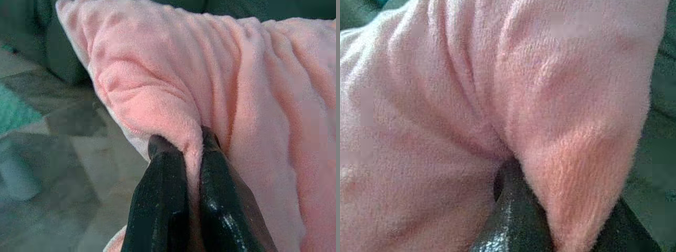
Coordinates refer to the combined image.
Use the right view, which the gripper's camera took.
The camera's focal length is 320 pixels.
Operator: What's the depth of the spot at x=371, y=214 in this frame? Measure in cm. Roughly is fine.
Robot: 9 cm
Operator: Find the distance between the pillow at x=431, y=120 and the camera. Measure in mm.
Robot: 104 mm
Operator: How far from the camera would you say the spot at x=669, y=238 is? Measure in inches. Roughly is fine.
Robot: 20 in
